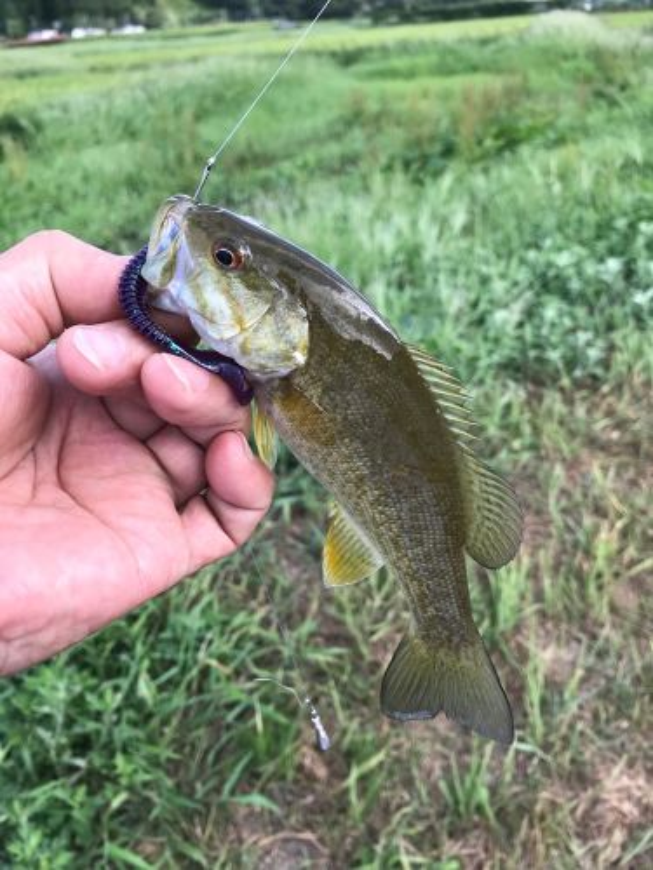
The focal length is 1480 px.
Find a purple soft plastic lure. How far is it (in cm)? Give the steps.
Position in the image: (161, 338)
Endpoints: (121, 281), (249, 401)
Size in pixels = √((249 - 121)² + (401 - 281)²) = 175 px
Real size ≈ 4.8 cm
Depth = focal length × real size / size in pixels = 1480 × 4.8 / 175 = 40.6 cm
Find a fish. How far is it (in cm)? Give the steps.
Position in the image: (356, 441)
Endpoints: (183, 195), (512, 738)
Size in pixels = √((512 - 183)² + (738 - 195)²) = 635 px
Real size ≈ 17.5 cm
Depth = focal length × real size / size in pixels = 1480 × 17.5 / 635 = 40.8 cm
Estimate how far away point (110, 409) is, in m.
0.457
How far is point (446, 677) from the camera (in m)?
0.424
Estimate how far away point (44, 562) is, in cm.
41.1
